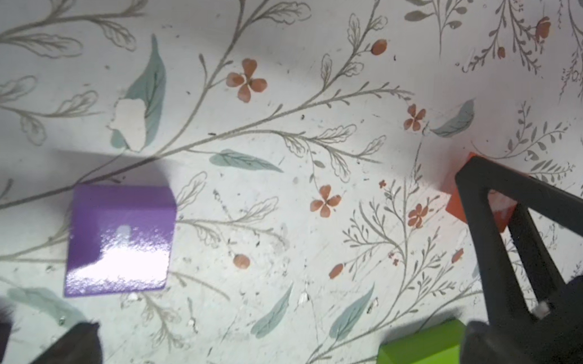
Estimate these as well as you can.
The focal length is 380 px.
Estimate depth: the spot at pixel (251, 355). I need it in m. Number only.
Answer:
0.180
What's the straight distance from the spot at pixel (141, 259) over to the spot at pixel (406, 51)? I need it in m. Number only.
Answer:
0.126
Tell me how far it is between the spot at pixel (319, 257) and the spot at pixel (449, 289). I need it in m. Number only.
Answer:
0.100
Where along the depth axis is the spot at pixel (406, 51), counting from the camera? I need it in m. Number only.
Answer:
0.155
